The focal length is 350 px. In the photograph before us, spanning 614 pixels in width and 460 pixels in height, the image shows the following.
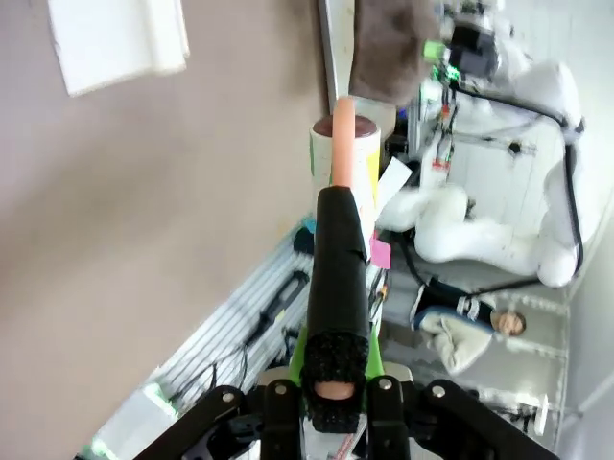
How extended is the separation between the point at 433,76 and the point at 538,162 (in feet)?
6.530

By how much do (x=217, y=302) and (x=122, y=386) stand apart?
0.612 feet

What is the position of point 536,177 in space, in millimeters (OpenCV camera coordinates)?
(2446, -615, 3135)

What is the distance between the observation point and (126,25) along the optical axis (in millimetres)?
205

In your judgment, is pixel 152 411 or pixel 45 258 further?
pixel 152 411

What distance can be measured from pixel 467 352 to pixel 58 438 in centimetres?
244.0

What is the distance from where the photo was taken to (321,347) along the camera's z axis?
0.339ft

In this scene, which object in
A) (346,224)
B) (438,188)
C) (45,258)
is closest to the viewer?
(346,224)

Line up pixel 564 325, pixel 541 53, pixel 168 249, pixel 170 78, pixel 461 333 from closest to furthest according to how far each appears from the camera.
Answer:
pixel 170 78
pixel 168 249
pixel 461 333
pixel 541 53
pixel 564 325

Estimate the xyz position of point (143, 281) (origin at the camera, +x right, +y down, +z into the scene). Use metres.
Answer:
(-0.187, 0.052, 0.362)

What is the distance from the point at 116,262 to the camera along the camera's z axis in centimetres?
32.5

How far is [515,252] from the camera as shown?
79.8 centimetres

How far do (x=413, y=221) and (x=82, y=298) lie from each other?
821 mm

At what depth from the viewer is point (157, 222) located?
0.363 m

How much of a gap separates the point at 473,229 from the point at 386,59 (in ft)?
1.816

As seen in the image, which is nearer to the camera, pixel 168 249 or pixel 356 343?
pixel 356 343

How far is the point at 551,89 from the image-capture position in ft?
1.497

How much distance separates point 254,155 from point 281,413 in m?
0.429

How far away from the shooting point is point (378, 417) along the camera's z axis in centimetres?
8.7

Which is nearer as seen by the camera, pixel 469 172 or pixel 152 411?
pixel 152 411

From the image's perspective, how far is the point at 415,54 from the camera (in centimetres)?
41.5

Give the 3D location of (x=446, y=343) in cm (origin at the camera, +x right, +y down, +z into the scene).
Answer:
(97.2, 76.4, 223.7)

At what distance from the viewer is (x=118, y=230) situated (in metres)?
0.319
